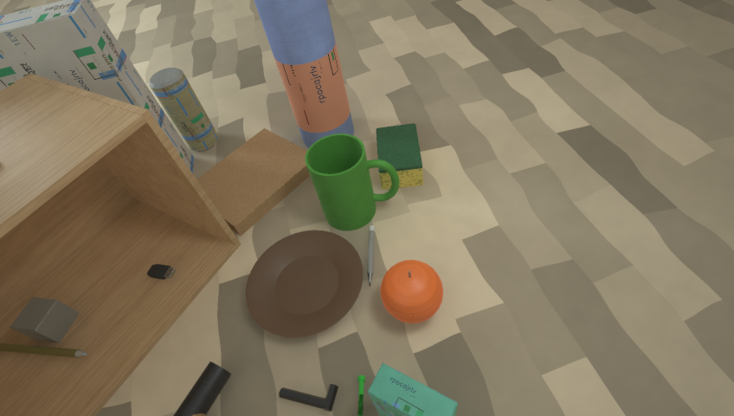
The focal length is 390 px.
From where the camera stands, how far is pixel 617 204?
49.1 centimetres

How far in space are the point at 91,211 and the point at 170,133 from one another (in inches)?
6.13

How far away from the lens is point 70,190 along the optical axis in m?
0.526

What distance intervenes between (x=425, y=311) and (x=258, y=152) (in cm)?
37.5

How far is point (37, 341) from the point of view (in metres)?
0.475

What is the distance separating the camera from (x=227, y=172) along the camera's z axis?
599 mm

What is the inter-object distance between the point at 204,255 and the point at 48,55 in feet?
0.962

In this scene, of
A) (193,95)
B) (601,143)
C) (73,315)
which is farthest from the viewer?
(193,95)

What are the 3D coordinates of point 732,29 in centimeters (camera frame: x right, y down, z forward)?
(64.1, -31.3, 68.5)

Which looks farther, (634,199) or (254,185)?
(254,185)

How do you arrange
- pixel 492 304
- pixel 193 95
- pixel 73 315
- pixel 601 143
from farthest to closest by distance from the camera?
1. pixel 193 95
2. pixel 601 143
3. pixel 73 315
4. pixel 492 304

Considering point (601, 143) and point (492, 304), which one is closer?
point (492, 304)

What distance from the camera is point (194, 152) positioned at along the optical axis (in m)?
0.680

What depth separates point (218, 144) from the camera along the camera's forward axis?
686 millimetres

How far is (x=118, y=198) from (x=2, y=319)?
0.202 meters

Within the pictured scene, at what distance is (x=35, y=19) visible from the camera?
43.7 centimetres

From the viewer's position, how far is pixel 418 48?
31.24 inches

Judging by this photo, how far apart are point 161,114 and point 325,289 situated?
36.8 centimetres

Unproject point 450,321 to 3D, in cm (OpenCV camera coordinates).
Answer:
(9.1, 12.4, 42.6)

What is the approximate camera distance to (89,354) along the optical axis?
0.455 meters

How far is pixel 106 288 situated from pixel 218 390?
233mm

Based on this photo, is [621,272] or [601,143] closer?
[621,272]

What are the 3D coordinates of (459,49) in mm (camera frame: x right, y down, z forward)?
(181, -310, 768)
